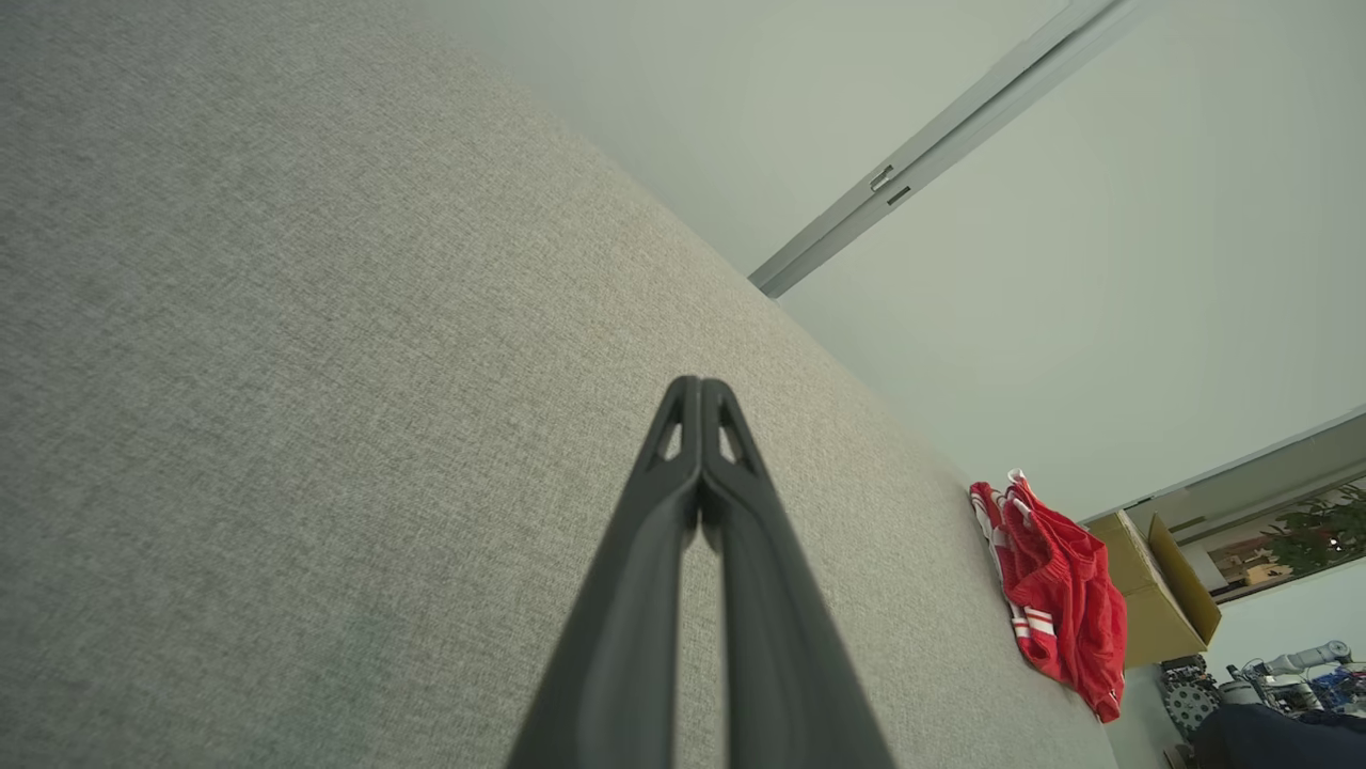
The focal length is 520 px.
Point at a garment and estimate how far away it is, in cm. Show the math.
Pixel: (1055, 597)
Edges: (1011, 612), (1111, 580)
Size in pixels = sqrt((1111 - 1011)^2 + (612 - 580)^2) = 105 px
True size: about 9.0 cm
Depth = focal length * true size / size in pixels = 520 * 9.0 / 105 = 44.6 cm
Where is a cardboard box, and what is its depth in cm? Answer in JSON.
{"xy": [1158, 586], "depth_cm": 101.6}
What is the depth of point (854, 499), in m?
0.378
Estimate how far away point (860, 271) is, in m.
0.860
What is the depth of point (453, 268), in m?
0.236
